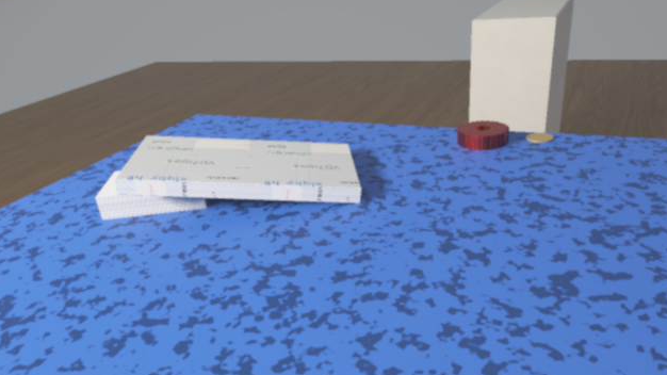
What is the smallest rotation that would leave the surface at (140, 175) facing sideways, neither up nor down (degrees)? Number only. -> 81
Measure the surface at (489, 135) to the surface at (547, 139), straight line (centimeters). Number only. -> 6.1
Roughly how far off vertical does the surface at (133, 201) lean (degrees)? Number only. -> 0
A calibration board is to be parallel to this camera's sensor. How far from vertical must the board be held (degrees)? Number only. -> 24
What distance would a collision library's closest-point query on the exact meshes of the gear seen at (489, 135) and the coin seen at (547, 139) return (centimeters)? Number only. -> 1.8
